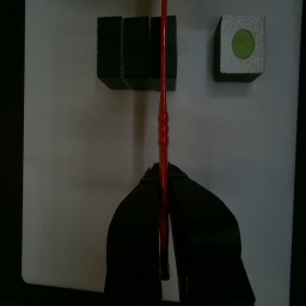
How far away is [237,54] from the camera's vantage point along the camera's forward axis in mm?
152

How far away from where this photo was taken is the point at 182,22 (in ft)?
0.581

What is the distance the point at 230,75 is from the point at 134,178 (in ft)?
0.368

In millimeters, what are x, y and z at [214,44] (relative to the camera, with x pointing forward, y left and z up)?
(174, -56, 76)

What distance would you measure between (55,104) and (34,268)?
0.436 ft

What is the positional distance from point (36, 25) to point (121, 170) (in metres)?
0.142

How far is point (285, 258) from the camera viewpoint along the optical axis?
0.176 metres

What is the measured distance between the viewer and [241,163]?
0.580 feet

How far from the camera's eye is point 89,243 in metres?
0.192

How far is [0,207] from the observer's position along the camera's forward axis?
19.9cm

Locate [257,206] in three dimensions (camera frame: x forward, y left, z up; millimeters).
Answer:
(177, -98, -38)

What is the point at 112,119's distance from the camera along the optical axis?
0.186 meters

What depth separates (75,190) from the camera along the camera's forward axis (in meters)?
0.192

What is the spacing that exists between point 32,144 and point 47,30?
0.291 feet

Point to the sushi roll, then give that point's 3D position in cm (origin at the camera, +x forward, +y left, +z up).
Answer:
(119, 54), at (14.6, 2.7, 5.8)
